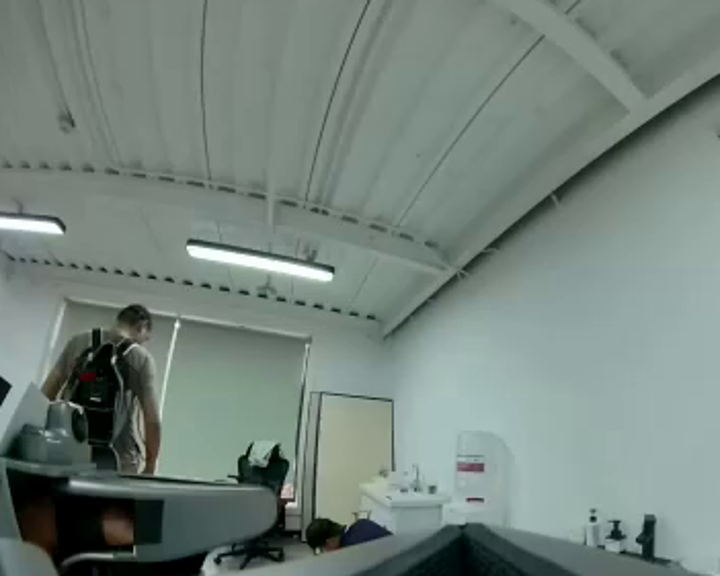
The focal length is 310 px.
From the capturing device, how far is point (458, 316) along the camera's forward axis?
2.717 metres

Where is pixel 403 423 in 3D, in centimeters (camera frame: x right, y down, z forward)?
(45.4, 159.0, 340.7)

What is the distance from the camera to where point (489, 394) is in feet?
6.274

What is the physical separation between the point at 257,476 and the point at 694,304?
373.9 cm

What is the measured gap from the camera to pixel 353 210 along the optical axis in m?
2.613

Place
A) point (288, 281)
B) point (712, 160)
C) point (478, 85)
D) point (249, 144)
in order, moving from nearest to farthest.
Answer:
point (712, 160) < point (478, 85) < point (249, 144) < point (288, 281)

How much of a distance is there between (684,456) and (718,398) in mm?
251

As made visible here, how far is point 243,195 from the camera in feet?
8.649

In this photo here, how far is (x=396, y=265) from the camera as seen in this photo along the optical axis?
10.694 feet

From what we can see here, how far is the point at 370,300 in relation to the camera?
4100 millimetres

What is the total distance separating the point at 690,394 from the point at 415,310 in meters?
3.305

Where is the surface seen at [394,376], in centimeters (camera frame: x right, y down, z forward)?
(44.4, 119.2, 410.5)

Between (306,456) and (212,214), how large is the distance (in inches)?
108.32

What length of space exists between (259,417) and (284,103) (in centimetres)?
358.3

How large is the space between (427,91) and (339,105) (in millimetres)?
501

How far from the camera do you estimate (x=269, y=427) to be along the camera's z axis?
3.945m

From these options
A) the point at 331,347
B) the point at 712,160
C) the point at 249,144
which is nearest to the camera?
the point at 712,160

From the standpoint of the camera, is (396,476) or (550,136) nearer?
(550,136)

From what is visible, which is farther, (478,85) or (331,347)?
(331,347)

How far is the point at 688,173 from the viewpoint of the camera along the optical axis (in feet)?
2.861

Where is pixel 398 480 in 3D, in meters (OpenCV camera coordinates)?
(0.283, 1.812, 2.559)

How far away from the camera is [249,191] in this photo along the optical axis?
8.464 feet

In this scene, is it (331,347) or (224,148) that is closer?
(224,148)
